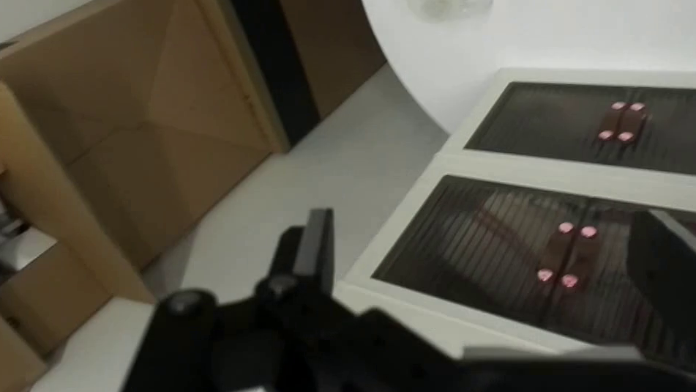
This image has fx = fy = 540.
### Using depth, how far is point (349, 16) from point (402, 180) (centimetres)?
67.8 cm

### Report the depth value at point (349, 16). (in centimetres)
166.5 cm

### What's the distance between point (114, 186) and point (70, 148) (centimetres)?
11.6 cm

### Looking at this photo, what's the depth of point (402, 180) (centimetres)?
125.7 cm

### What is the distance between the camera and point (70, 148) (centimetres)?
105.0 cm

